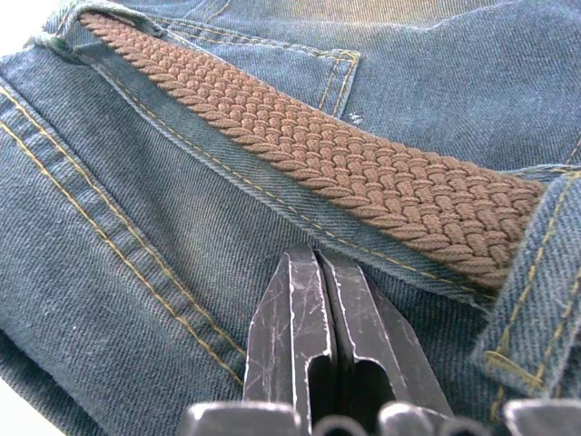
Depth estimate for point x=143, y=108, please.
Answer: roughly 12.3 cm
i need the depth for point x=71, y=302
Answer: roughly 9.1 cm
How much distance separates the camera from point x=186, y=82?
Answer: roughly 11.4 cm
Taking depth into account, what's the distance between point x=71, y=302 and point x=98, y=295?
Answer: roughly 0.7 cm
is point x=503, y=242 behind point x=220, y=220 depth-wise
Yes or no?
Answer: no
